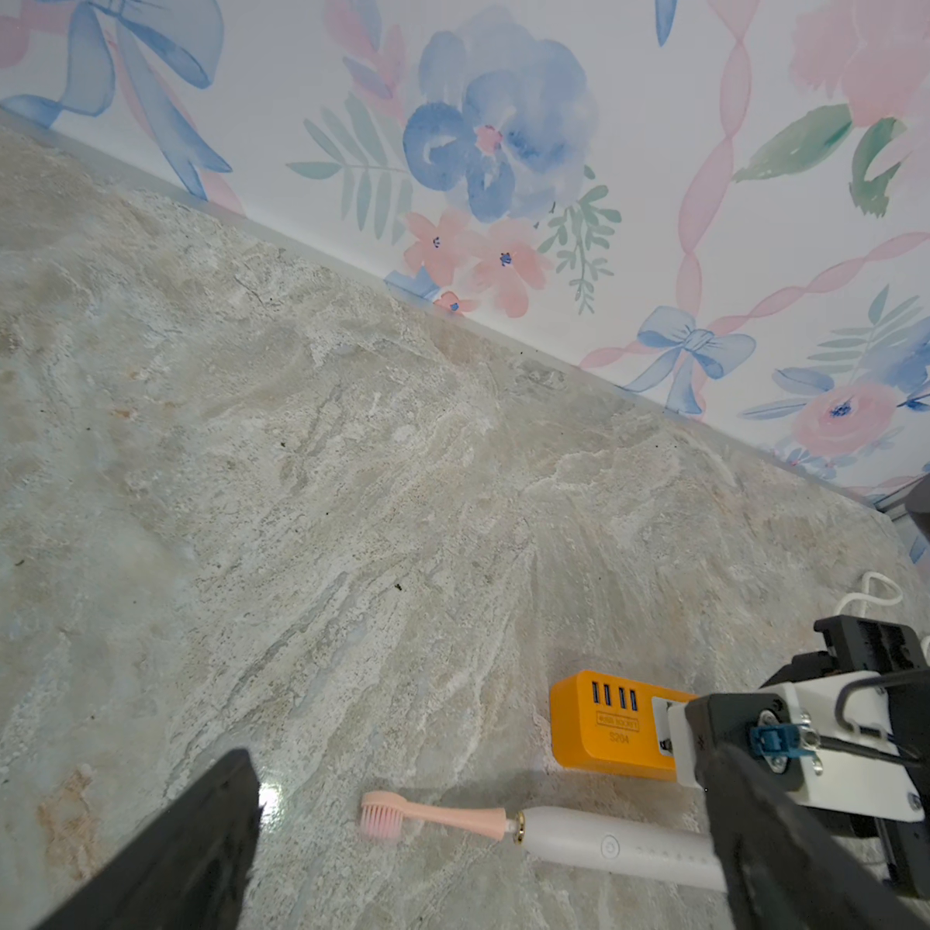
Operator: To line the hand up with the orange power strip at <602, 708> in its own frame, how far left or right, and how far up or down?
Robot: It's 74 mm to the right and 184 mm down in the gripper's frame.
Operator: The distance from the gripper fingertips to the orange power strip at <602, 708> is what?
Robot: 260 mm away.
